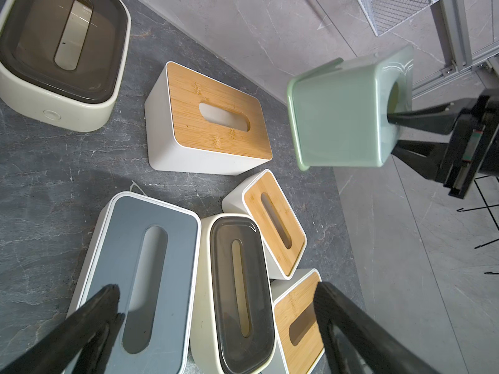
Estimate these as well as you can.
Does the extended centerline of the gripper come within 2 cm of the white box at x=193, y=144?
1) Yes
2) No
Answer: 2) No
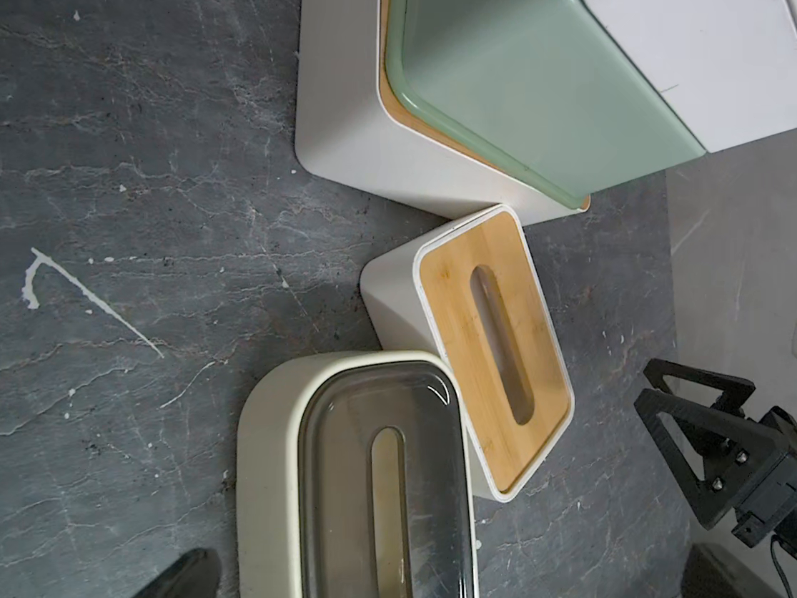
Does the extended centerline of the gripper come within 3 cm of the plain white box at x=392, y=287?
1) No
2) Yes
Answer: 1) No
